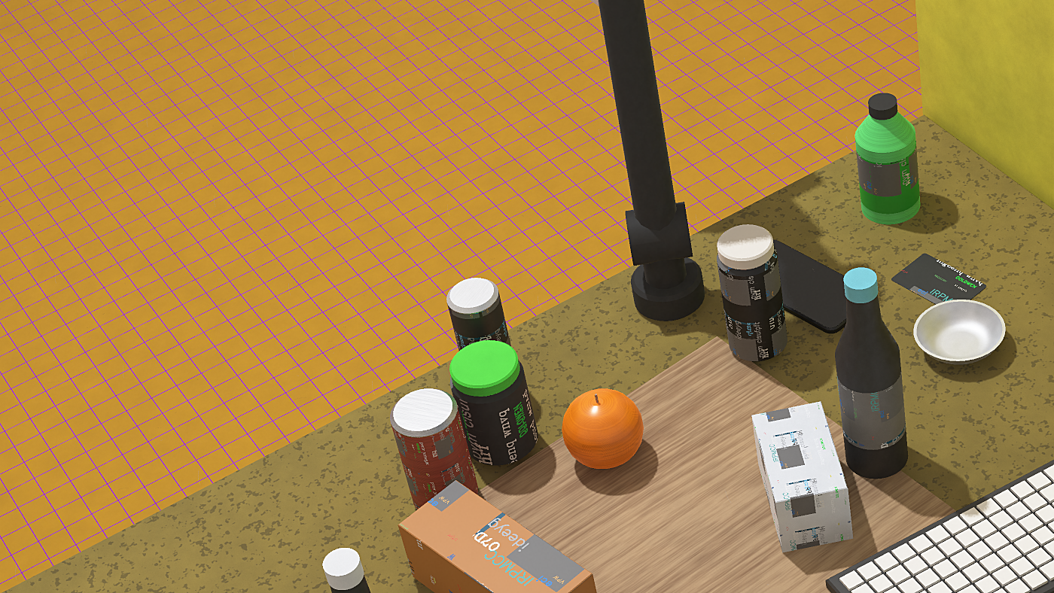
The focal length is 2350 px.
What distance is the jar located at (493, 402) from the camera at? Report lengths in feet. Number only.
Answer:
7.5
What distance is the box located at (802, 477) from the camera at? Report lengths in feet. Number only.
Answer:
7.1
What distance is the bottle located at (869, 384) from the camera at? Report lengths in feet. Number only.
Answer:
7.1
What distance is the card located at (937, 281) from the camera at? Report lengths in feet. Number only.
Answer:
8.0
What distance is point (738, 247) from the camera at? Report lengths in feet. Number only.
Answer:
7.6
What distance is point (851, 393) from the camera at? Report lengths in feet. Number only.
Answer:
7.2
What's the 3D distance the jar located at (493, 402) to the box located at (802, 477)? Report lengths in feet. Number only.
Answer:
1.0
